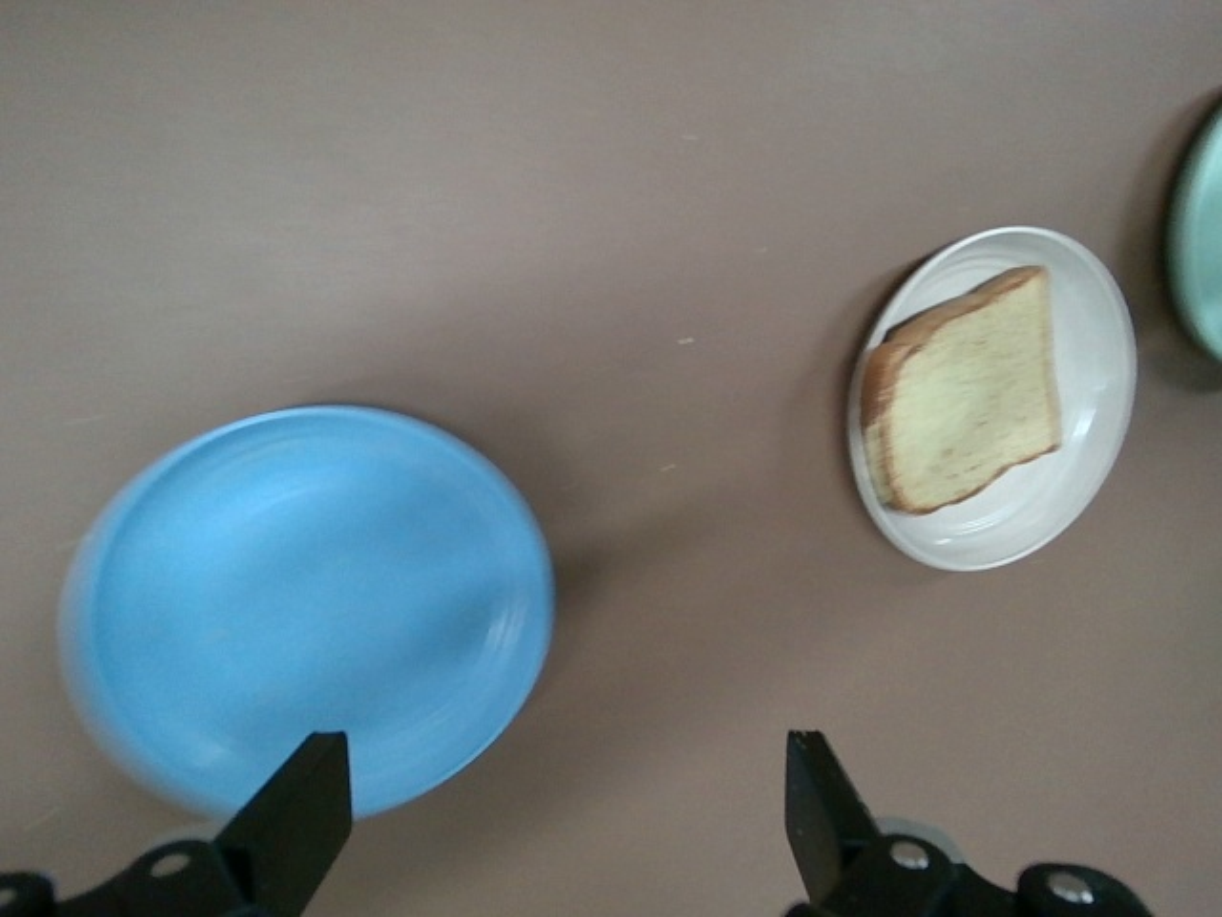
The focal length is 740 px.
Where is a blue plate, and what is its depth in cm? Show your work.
Location: (316, 568)
Edge pixels: (62, 611), (550, 611)
Apparent span = 550 - 62 = 488 px
Real span ≈ 21.6 cm
Depth = focal length × real span / apparent span = 740 × 21.6 / 488 = 32.8 cm
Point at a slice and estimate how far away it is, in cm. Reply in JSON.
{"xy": [961, 405], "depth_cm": 40.8}
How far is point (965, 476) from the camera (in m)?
0.42
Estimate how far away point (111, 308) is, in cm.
30.4
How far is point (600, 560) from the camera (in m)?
0.39
